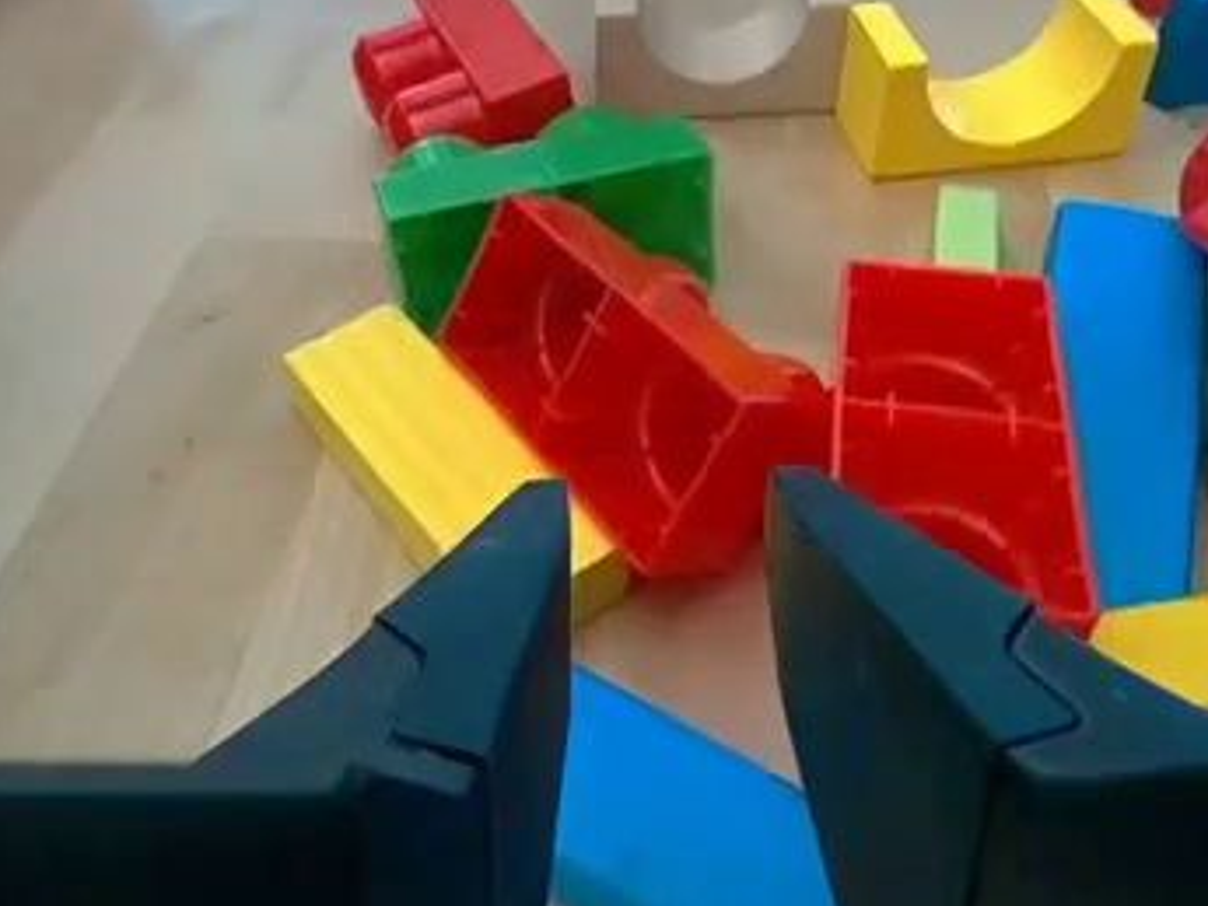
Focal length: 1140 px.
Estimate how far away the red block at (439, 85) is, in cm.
25.6
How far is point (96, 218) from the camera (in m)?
0.266
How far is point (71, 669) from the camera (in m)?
0.176
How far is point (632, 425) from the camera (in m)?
0.174
